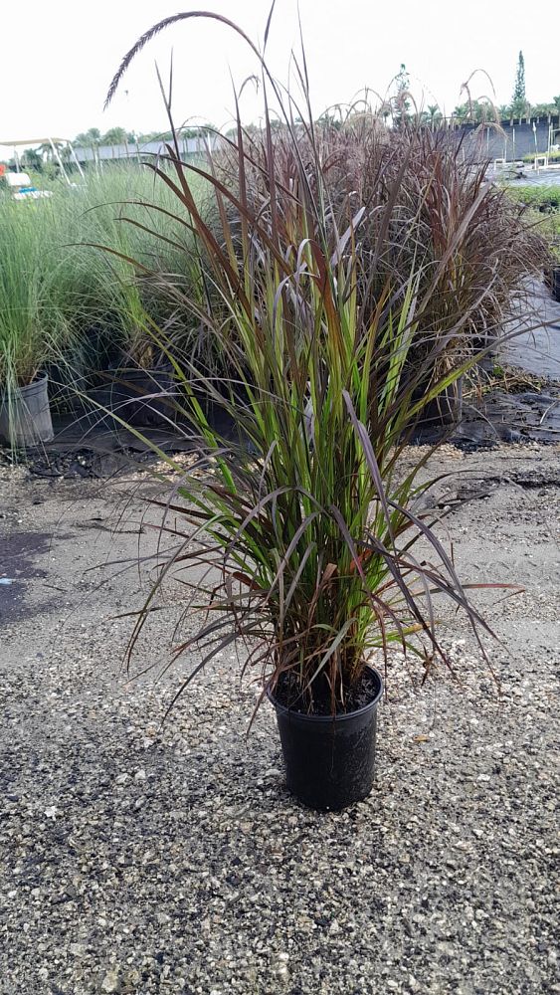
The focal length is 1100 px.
In the actual world, the clump of green grass at (323, 390) is how far from the pot rim at (338, 714)? -> approximately 68 centimetres
please estimate depth for the clump of green grass at (323, 390) -> approximately 217 centimetres
Pixel (106, 649) is how far from the camera? -> approximately 326 centimetres
Tell me the distance from the viewpoint to the black plastic nursery pot at (330, 751). -> approximately 236 centimetres
I'd like the distance from the camera to the pot rim at (338, 714). -> approximately 231 centimetres
How far away from the viewer does pixel (355, 487) sit? -> approximately 227 centimetres
